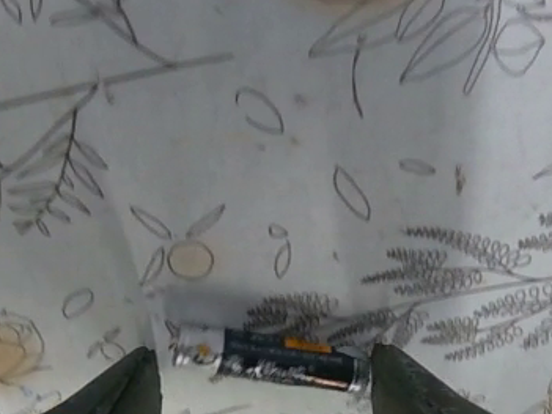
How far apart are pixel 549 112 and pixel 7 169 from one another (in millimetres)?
103

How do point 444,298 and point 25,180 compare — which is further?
point 444,298

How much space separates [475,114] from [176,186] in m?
0.058

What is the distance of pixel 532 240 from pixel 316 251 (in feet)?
0.151

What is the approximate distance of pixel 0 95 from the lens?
0.121 meters

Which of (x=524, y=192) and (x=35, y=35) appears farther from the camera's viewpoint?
(x=524, y=192)

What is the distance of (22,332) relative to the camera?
0.142m

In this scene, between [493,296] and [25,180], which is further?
[493,296]

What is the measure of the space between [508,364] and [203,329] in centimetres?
7.2

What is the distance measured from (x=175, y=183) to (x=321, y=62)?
3.5cm

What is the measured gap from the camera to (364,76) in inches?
4.96

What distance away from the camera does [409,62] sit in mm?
126

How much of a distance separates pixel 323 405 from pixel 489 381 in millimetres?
40

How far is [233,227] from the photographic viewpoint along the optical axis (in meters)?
0.136

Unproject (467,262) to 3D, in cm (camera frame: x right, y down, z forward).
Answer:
(4.1, 1.2, 14.5)

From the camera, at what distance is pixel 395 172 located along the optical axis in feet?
0.441

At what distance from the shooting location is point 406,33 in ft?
0.405

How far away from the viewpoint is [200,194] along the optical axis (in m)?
0.133

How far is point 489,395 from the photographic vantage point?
6.35 inches

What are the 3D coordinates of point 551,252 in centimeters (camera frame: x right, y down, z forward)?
(5.9, 1.0, 14.6)

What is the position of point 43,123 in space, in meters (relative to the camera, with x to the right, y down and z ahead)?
(-0.042, -0.015, 0.124)
